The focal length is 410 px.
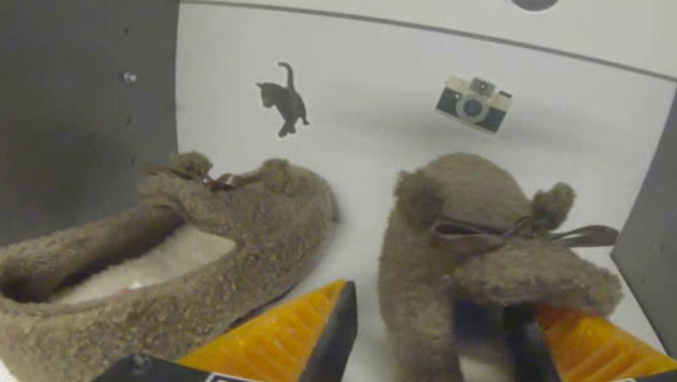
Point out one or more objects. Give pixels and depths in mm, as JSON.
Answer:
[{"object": "white shelf floor", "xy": [358, 172], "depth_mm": 278}, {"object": "black cat", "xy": [283, 99], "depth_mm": 265}]

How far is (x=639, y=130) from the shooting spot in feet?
0.699

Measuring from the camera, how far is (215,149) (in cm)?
30.1

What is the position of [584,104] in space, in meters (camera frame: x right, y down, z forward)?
(0.149, -0.059, 0.216)

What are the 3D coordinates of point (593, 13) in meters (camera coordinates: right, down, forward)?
(0.145, -0.118, 0.186)

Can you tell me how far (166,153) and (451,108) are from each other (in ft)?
0.690

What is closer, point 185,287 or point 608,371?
point 608,371

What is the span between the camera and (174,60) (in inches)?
10.68

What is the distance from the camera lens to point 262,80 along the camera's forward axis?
0.861ft

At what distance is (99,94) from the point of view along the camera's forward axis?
0.209 metres

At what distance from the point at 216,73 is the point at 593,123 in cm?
25.4

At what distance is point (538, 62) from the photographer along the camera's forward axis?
0.212 m

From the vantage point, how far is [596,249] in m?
0.270

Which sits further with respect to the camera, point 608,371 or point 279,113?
point 279,113

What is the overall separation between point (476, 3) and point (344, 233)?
193 millimetres

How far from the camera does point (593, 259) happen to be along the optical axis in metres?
0.265

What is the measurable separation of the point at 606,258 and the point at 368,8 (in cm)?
26.6

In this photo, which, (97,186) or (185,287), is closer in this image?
(185,287)
